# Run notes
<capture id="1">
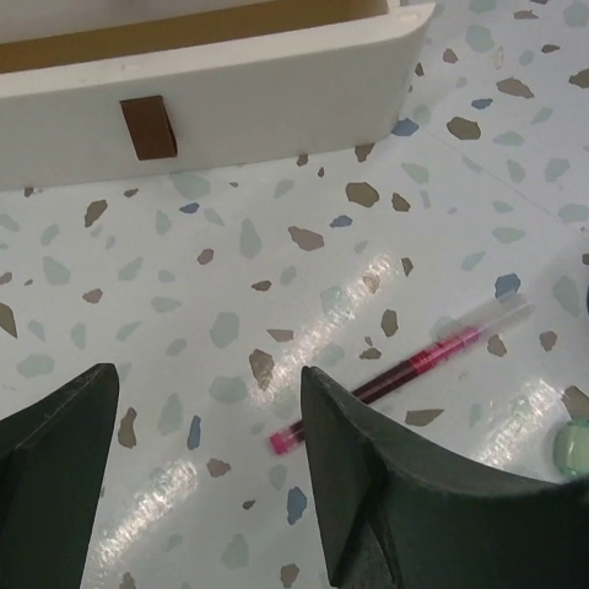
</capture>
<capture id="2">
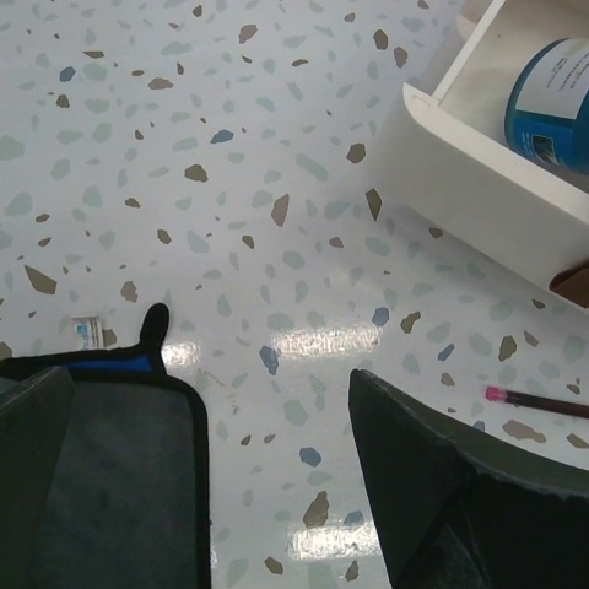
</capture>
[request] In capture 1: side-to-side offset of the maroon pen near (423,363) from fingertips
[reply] 98 millimeters to the right
